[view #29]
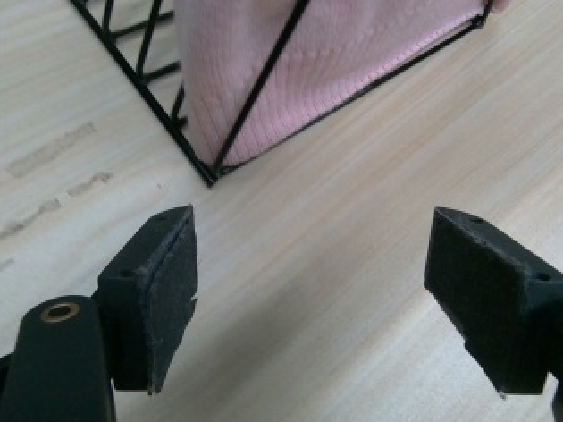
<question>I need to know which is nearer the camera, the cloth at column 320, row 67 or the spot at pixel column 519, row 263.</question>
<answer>the spot at pixel column 519, row 263</answer>
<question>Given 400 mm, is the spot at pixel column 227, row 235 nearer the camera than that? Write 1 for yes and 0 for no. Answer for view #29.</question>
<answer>1</answer>
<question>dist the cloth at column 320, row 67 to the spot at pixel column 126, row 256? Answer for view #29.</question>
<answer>approximately 112 mm</answer>
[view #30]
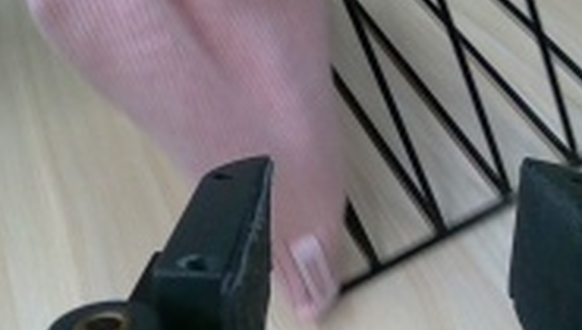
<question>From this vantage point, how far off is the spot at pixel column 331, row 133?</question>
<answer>approximately 228 mm</answer>
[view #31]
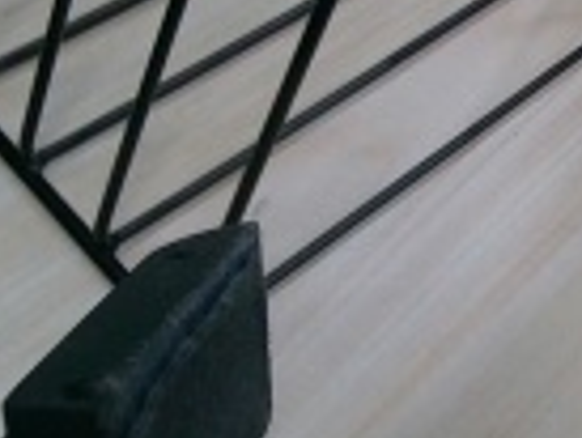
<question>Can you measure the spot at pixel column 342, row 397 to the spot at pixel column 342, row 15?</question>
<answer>approximately 120 mm</answer>
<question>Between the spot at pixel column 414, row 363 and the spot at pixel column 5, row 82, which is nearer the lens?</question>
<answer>the spot at pixel column 414, row 363</answer>
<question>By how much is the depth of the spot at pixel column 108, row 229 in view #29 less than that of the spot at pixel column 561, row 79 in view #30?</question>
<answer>150 mm</answer>
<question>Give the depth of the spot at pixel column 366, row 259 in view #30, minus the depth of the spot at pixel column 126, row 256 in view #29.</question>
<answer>206 mm</answer>
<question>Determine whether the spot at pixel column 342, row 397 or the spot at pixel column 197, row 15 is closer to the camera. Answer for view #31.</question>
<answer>the spot at pixel column 342, row 397</answer>
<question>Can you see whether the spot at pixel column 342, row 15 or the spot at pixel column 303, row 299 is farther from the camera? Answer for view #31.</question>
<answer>the spot at pixel column 342, row 15</answer>
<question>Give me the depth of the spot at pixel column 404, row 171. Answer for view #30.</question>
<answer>approximately 299 mm</answer>
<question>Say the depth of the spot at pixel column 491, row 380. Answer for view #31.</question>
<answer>approximately 220 mm</answer>
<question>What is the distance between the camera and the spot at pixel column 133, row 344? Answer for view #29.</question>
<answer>approximately 71 mm</answer>
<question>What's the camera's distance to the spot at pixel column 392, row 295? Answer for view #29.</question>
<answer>approximately 161 mm</answer>
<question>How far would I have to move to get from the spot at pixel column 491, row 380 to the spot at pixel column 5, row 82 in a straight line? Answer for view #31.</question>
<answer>approximately 151 mm</answer>
